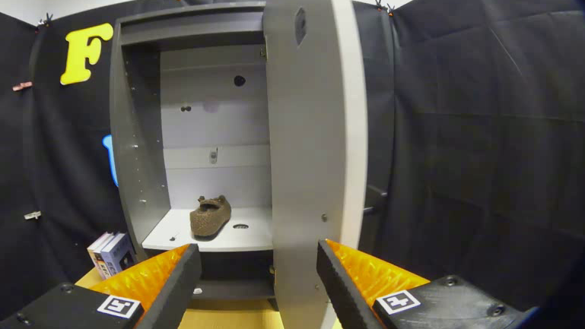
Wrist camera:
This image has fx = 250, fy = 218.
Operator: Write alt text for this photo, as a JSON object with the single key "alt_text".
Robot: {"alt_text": "A robot gripper's view of an open grey cabinet holding a brown shoe, with dark curtains behind it."}
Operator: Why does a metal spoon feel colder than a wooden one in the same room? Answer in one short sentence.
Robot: Metal conducts heat away from your hand faster than wood does.
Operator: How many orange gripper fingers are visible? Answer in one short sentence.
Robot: Two orange gripper fingers are visible.
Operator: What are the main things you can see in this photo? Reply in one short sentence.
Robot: There is an open grey cabinet with a brown shoe inside, dark curtains, a yellow letter, some books and two orange gripper fingers.
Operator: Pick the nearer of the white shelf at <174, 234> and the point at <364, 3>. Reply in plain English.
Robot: The white shelf at <174, 234> is nearer the lens.
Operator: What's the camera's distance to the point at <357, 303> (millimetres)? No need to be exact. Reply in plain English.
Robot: I'd say 87 millimeters.
